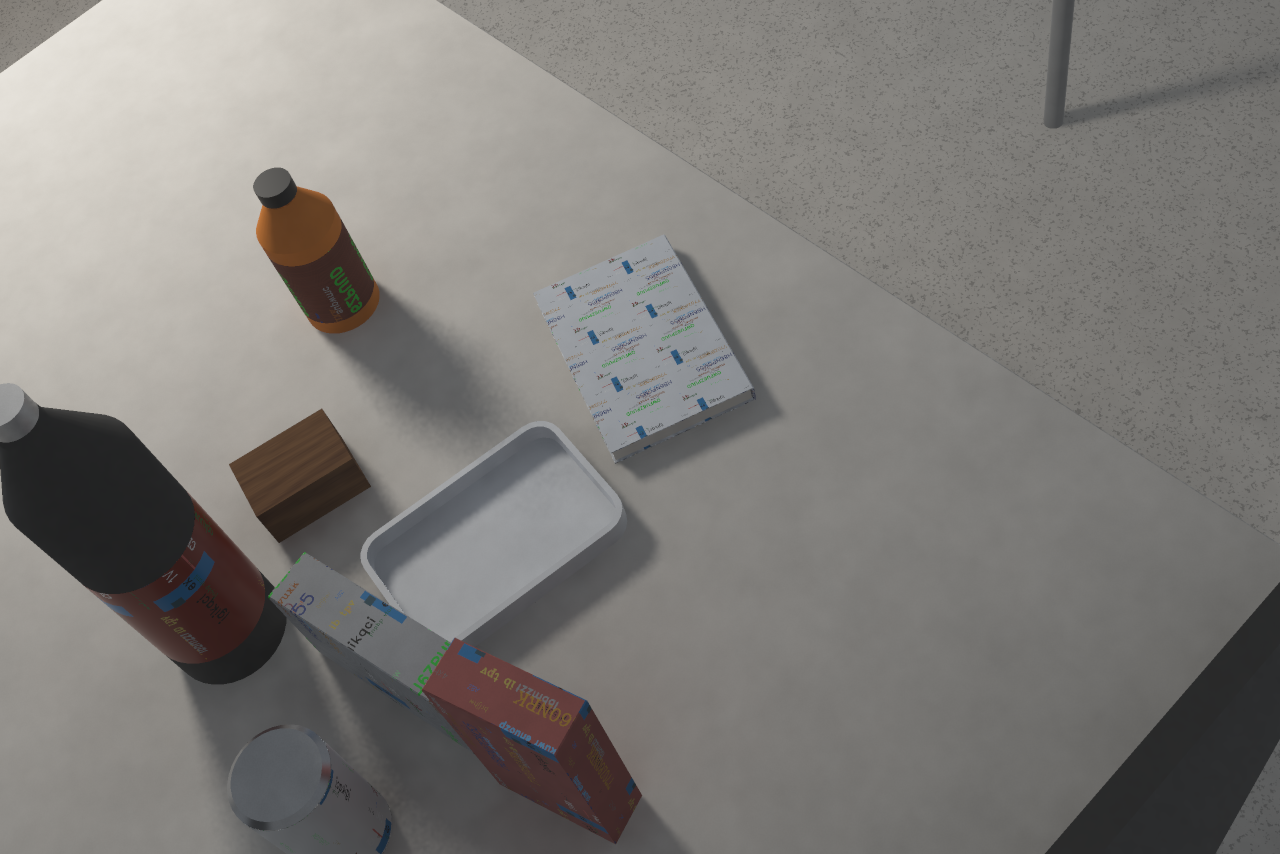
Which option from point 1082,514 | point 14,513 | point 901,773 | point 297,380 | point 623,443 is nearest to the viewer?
point 14,513

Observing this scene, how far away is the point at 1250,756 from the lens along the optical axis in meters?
1.051

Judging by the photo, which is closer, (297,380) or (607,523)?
(607,523)

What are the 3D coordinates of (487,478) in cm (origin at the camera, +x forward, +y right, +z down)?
(108.9, -11.7, 3.9)

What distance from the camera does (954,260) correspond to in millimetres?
1967

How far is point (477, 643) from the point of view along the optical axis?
101.8cm

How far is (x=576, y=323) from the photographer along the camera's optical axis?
113.6cm

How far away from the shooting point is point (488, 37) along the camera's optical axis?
1.358 metres

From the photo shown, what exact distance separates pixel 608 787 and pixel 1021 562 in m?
0.325

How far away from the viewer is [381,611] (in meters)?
0.938

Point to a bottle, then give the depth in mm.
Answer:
(135, 538), 877 mm

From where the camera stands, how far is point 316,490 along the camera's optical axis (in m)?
1.077

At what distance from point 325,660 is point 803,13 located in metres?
1.572

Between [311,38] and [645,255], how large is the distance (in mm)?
476

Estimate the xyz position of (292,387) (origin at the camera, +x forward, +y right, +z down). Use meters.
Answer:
(1.175, -0.287, -0.033)

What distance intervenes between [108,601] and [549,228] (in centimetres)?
48.6

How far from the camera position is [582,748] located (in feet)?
2.671

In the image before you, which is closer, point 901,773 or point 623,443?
point 901,773
